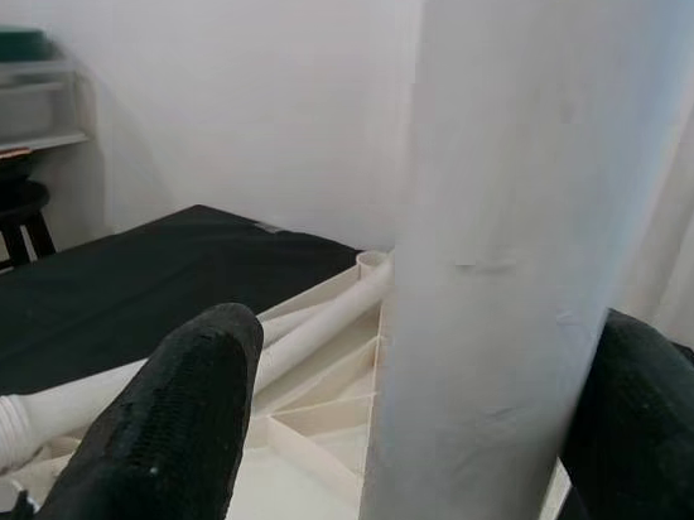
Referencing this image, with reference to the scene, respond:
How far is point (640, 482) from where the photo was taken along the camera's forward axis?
2.51 inches

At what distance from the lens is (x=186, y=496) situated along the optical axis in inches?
2.45

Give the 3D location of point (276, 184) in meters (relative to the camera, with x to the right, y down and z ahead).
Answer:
(-0.114, -0.124, 0.840)

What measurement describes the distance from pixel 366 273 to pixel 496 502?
20.20 inches

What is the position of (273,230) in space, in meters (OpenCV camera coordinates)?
(-0.112, -0.047, 0.790)

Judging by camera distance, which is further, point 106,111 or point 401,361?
point 106,111

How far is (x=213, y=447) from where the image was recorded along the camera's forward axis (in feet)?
0.233

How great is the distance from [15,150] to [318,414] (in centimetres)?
74.2

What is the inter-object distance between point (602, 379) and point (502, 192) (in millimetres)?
34

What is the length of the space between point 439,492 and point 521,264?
0.038 metres

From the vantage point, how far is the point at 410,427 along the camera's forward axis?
77 mm

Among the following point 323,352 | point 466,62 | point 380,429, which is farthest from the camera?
point 323,352

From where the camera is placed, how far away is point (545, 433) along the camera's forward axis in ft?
0.245

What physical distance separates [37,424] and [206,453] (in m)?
0.343

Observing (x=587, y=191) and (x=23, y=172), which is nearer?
(x=587, y=191)

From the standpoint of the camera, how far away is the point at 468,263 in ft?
0.215

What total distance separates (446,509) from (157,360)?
0.162 feet

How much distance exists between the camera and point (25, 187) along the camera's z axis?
93.2cm

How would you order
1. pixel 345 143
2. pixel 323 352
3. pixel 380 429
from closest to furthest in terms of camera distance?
1. pixel 380 429
2. pixel 323 352
3. pixel 345 143

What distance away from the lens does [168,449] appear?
6.3cm

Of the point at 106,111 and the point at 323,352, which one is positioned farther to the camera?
the point at 106,111

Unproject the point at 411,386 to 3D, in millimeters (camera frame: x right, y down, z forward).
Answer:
(10, 19, 75)

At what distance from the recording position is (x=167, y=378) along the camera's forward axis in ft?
0.237
